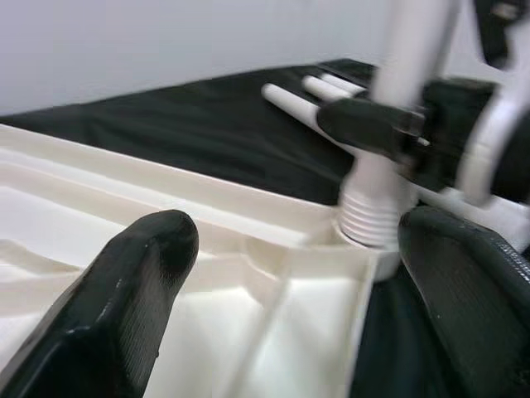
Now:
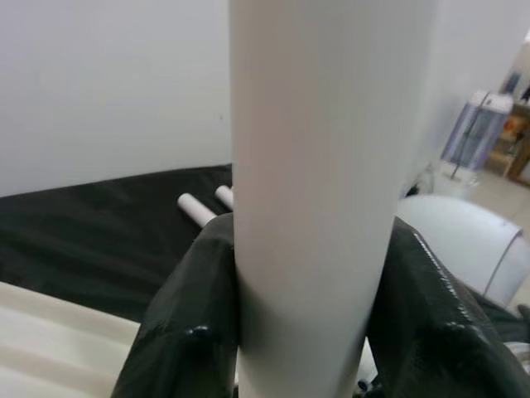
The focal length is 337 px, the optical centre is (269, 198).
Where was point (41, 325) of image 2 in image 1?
[136, 178]
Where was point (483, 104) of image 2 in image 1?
out of view
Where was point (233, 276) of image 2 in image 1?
on the gripper
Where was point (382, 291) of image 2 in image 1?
on the gripper
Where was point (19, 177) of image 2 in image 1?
[115, 75]
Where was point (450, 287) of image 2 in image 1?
on the gripper
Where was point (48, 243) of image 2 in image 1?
[142, 127]
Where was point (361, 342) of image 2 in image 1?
on the gripper
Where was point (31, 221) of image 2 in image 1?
[127, 112]
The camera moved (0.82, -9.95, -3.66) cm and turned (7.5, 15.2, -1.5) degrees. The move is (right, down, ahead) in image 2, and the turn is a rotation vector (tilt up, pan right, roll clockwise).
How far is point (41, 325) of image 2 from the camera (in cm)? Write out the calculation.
In image 1: (136, 178)
Lens distortion: small
Without the rotation = (136, 178) rotated by (-7.5, -15.2, 1.5) degrees = (17, 217)
Disparity in y = 217 − 325 = -108 px
Pixels from centre = 217 − 198 = 19 px
Depth = (focal length × move down − pixels from centre × move ahead) / disparity = (337 × (-9.95) − 19 × (-3.66)) / (-108) = (-3353.15 − (-69.54)) / (-108) = -3283.61 / (-108) = 30.4 cm
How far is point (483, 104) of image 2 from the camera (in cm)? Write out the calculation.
In image 1: out of view, so can't triangulate
Depth by eye ≈ 130.4 cm
